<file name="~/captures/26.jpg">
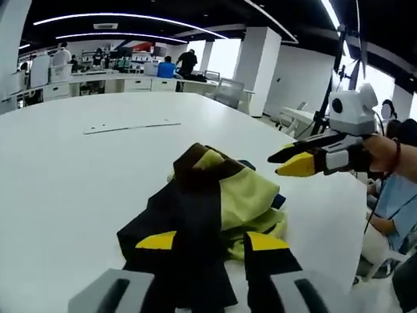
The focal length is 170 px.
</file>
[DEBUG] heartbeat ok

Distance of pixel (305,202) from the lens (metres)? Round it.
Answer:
Somewhere near 0.3 m.
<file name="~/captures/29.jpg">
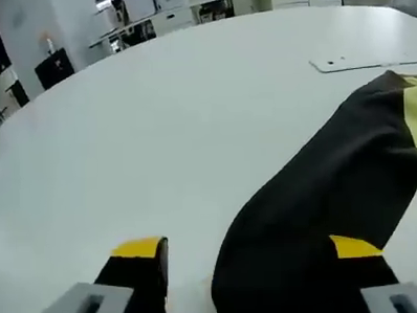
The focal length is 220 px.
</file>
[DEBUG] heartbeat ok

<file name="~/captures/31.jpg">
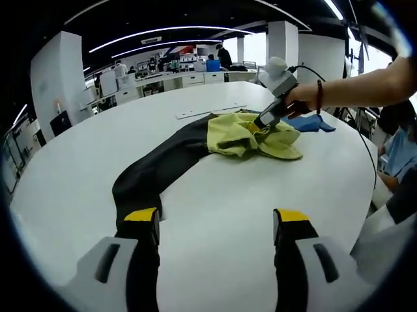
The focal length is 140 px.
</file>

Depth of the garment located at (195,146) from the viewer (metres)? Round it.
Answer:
0.3 m.
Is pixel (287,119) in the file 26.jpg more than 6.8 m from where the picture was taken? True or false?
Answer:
false
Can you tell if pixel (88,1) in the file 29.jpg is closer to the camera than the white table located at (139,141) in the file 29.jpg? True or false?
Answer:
false
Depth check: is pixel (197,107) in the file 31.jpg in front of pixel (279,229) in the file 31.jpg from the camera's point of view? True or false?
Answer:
false
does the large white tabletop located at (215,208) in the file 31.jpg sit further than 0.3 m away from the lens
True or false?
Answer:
false
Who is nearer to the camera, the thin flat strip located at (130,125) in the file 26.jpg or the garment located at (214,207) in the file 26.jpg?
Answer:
The garment, by the look of it.
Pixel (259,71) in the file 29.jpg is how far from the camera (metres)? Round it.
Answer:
That's 0.3 m.
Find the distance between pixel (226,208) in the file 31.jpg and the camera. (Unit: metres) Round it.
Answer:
Pixel (226,208) in the file 31.jpg sits about 0.2 m away.
